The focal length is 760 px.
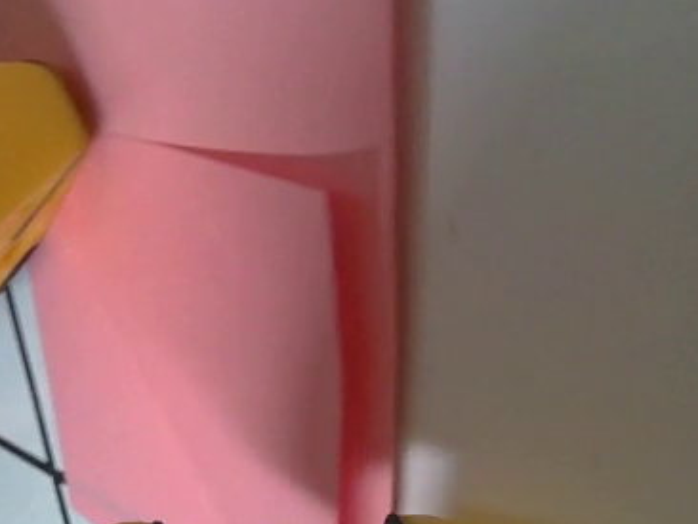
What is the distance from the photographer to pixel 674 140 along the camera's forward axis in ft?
0.222

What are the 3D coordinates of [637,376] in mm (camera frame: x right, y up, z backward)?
(28, -11, -76)

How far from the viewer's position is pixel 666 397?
7.5 centimetres

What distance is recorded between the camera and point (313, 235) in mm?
97

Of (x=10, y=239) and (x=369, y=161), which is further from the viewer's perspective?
(x=10, y=239)

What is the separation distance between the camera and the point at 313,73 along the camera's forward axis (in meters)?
0.089

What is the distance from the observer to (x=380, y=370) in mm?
96

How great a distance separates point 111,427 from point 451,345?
87mm

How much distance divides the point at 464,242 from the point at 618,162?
0.060 feet

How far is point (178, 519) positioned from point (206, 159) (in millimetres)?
75

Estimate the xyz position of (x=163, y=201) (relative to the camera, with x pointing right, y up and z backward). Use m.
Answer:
(-0.029, 0.009, -0.114)

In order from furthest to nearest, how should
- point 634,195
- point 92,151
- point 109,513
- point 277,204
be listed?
point 109,513 → point 92,151 → point 277,204 → point 634,195

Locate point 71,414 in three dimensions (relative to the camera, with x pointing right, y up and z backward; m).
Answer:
(-0.061, -0.033, -0.158)

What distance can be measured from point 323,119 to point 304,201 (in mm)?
11

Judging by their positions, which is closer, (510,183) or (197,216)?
(510,183)

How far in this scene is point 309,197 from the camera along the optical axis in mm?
95

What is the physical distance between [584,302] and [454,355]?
17 mm

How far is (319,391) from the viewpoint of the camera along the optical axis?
10.5 centimetres

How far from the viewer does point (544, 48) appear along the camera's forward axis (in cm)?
7.2

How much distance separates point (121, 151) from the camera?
117 mm

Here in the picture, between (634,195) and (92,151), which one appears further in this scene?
(92,151)

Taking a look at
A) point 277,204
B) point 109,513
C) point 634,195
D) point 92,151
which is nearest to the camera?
point 634,195

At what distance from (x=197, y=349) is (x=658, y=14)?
0.269ft
